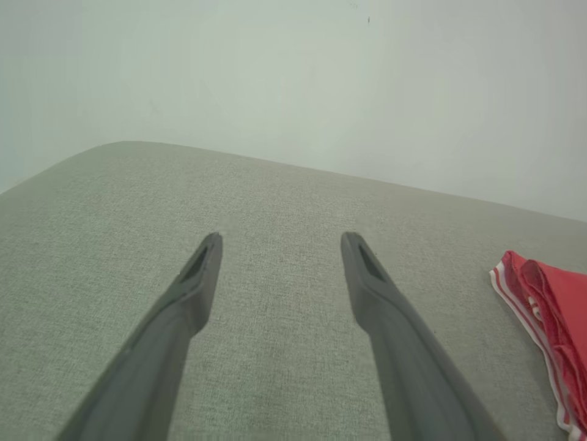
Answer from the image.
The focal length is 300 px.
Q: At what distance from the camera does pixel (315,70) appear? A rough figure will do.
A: 60 centimeters or so.
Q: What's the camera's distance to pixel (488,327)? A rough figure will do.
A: Approximately 25 centimeters.
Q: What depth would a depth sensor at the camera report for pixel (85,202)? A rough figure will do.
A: About 31 centimeters from the camera.
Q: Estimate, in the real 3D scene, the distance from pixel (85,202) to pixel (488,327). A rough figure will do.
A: I get 41 centimeters.
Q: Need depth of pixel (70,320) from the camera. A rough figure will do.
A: Looks like 19 centimeters.
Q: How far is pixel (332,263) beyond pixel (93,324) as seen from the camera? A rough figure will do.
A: I'd say 9 centimeters.
